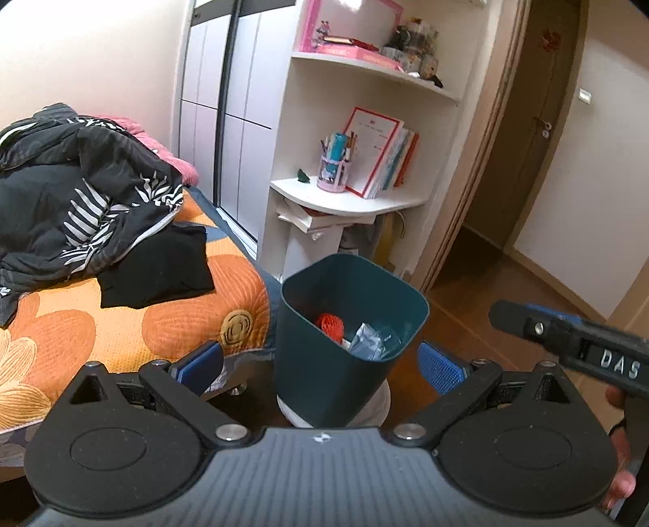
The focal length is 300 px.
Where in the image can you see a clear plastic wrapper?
[367, 343]

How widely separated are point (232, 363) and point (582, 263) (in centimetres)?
215.0

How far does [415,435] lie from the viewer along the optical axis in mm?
57

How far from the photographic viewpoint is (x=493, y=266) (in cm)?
168.9

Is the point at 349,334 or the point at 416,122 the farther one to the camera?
the point at 416,122

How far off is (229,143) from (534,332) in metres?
1.261

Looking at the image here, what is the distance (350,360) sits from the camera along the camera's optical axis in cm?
40.0

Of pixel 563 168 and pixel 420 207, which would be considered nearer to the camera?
pixel 420 207

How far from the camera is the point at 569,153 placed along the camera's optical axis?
134.3 centimetres

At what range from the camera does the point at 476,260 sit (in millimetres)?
1681

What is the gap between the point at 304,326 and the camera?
0.431 meters

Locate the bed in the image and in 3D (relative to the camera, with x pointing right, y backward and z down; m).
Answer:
[121, 324], at (-0.329, -0.412, 0.089)

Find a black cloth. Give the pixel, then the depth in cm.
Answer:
[158, 264], 47.7 cm

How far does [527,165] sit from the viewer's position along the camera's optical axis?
5.304ft

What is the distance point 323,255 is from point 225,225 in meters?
0.399

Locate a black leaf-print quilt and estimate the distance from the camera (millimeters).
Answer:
(81, 194), 459 millimeters

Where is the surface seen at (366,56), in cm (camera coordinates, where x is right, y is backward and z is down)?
(11.3, -63.2, -54.8)

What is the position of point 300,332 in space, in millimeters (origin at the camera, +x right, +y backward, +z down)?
(-32, -446, 93)

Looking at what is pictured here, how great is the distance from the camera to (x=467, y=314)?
1.243 metres

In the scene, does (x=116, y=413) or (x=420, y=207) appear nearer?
(x=116, y=413)

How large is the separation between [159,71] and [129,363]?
5.319 feet

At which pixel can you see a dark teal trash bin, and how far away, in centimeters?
(348, 357), 39.7 centimeters
